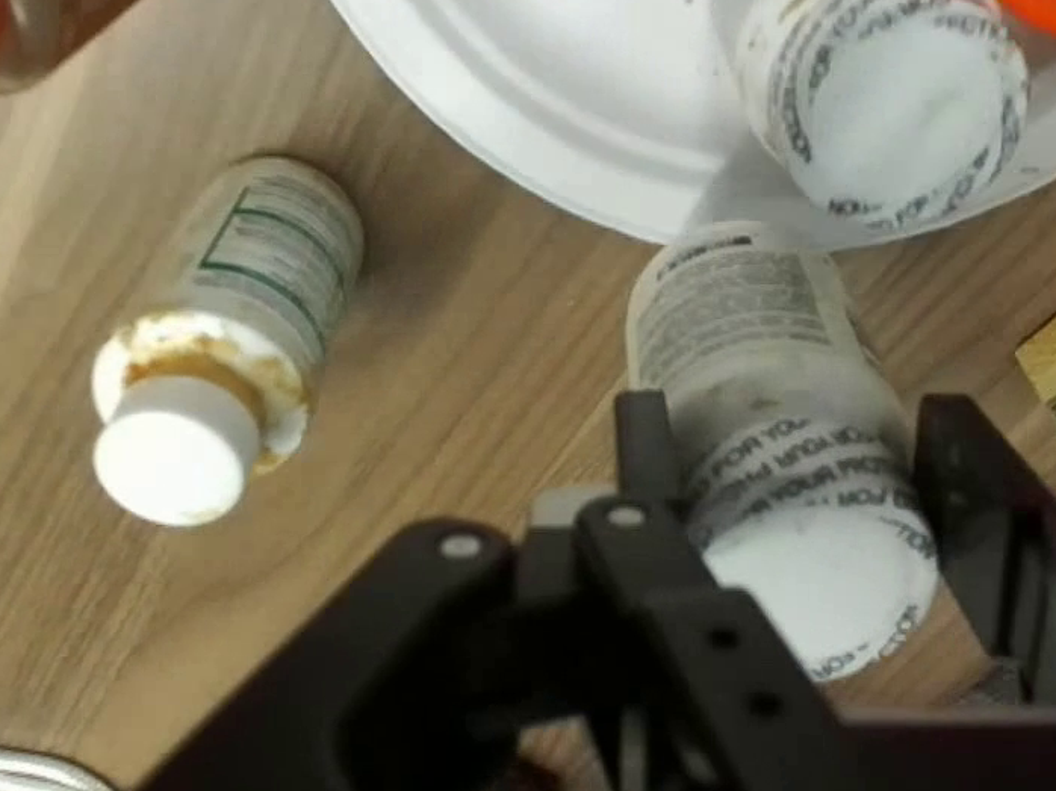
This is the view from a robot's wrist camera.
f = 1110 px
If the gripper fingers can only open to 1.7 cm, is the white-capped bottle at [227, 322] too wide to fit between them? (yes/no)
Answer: Yes
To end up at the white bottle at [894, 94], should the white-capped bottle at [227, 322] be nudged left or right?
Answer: Right
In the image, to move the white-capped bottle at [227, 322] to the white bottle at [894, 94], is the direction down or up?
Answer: Up
